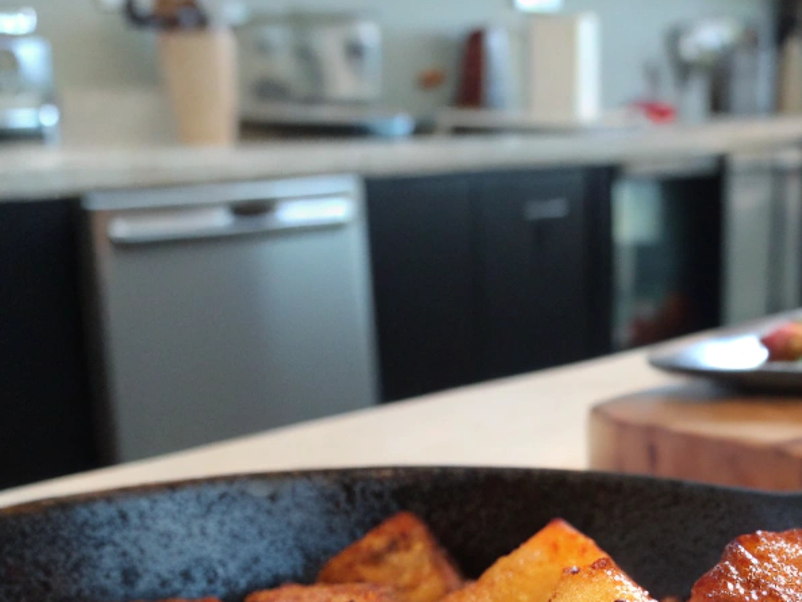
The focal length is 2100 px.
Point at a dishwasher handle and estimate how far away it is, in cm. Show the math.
Location: (230, 219)
Edge pixels: (106, 230), (356, 209)
Span in pixels = sqrt((356 - 106)^2 + (230 - 209)^2) = 251 px
Real span: about 53.7 cm
Distance = focal length * real span / span in pixels = 2100 * 53.7 / 251 = 449.3 cm
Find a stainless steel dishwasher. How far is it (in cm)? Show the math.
Location: (227, 310)
Edge pixels: (98, 368), (367, 246)
Span in pixels = sqrt((367 - 98)^2 + (368 - 246)^2) = 295 px
Real span: about 64.2 cm
Distance = focal length * real span / span in pixels = 2100 * 64.2 / 295 = 457.0 cm
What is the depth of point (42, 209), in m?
4.236
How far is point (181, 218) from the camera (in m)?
4.403
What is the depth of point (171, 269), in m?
4.420
